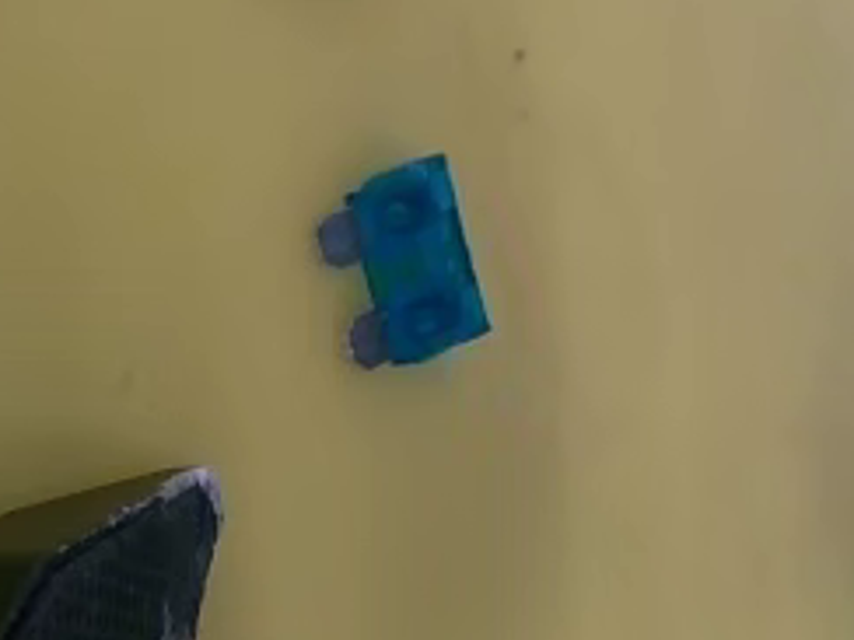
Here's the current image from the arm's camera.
the teal fuse @ (418, 260) depth - 12.6 cm.
the teal fuse @ (418, 260) long side - 1.7 cm.
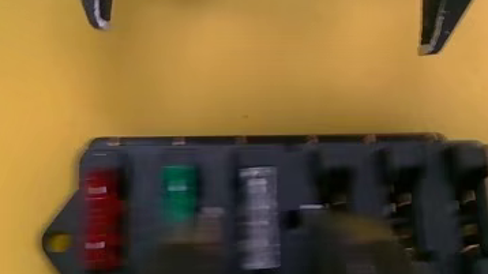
the red fuse @ (101, 222) depth - 10.8 cm.
the red fuse @ (101, 222) long side - 2.0 cm.
